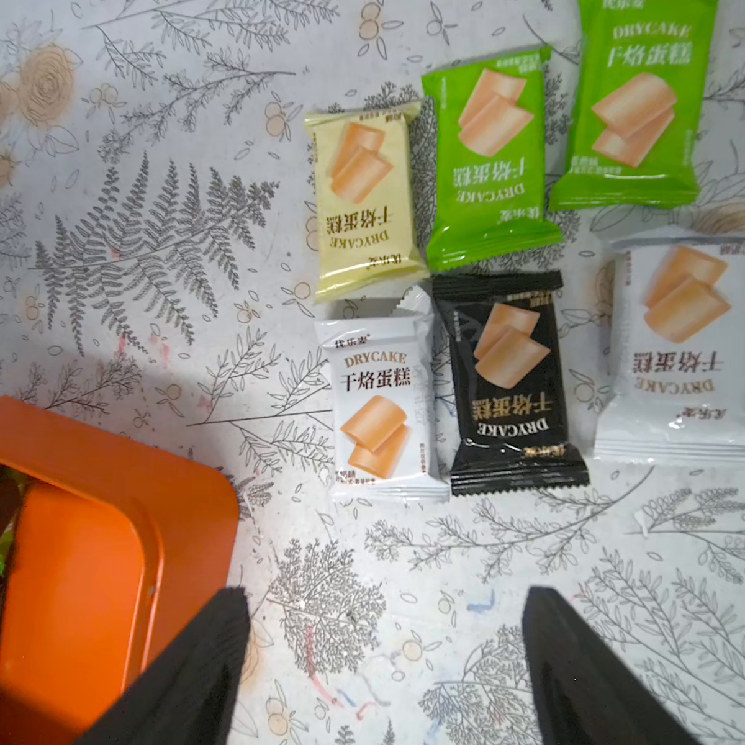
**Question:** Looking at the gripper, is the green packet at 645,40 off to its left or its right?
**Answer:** right

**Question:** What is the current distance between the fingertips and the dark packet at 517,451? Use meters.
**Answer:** about 0.093 meters

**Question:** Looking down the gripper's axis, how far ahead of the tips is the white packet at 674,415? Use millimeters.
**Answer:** about 74 millimeters

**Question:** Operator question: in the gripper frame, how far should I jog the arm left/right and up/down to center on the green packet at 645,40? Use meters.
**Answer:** right by 0.098 meters, up by 0.123 meters

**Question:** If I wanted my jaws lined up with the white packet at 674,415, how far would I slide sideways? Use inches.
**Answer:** right by 4.3 inches

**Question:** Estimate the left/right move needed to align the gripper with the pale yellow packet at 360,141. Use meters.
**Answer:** left by 0.013 meters

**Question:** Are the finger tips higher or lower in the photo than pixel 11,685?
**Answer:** higher

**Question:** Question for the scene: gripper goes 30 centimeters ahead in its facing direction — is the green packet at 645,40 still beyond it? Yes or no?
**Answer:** no

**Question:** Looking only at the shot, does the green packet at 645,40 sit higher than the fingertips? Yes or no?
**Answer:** yes

